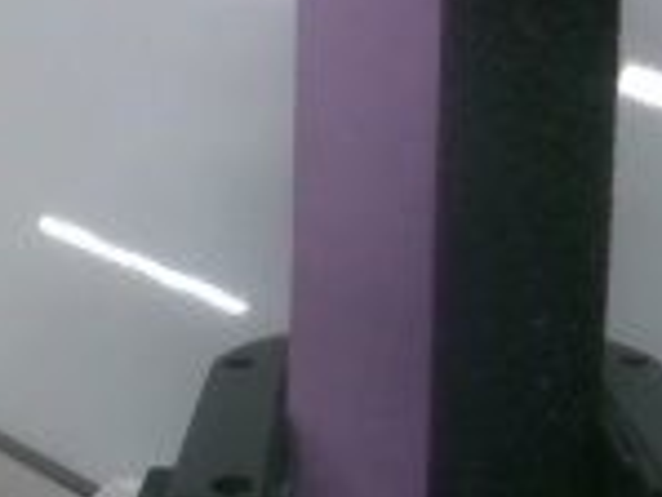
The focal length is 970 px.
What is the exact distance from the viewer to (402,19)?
0.229 ft

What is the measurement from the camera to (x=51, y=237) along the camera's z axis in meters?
0.16

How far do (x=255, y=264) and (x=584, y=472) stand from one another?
83 mm

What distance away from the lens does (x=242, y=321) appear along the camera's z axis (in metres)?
0.15

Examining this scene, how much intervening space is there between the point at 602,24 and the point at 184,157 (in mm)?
95

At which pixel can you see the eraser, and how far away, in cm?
(450, 268), 7.1 cm

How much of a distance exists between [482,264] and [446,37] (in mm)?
16

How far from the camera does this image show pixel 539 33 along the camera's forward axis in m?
0.07

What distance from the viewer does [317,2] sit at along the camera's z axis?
0.234 ft

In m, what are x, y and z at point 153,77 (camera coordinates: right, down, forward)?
(-0.028, -0.027, 0.159)

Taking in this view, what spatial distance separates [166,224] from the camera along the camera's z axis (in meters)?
0.16

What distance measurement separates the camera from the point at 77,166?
0.528 ft

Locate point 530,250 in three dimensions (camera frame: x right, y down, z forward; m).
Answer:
(0.015, 0.000, 0.072)

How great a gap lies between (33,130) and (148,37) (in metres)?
0.03

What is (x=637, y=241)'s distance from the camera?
0.14 m
